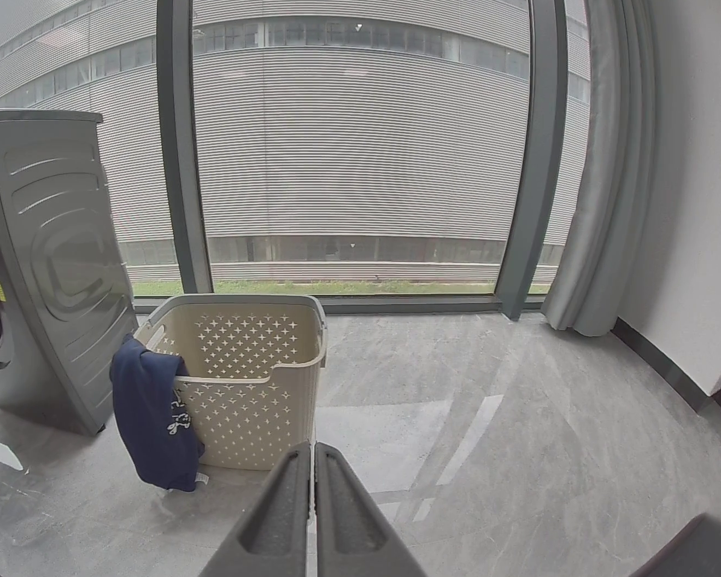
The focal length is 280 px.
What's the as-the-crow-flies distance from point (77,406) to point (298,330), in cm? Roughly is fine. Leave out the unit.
62
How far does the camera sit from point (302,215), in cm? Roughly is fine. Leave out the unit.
115
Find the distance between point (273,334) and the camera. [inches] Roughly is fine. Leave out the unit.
27
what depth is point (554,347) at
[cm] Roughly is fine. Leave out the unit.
117
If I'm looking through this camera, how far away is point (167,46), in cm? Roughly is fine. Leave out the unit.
62
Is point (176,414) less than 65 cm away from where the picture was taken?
yep
